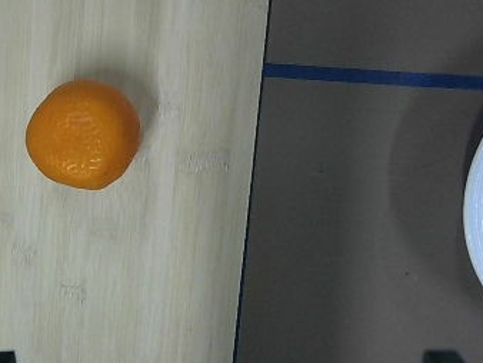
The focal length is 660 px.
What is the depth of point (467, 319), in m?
0.501
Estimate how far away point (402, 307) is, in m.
0.500
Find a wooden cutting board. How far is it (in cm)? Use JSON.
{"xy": [116, 279], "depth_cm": 48.8}
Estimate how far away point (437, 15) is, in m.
0.468
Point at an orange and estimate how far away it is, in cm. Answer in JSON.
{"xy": [83, 129], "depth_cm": 40.3}
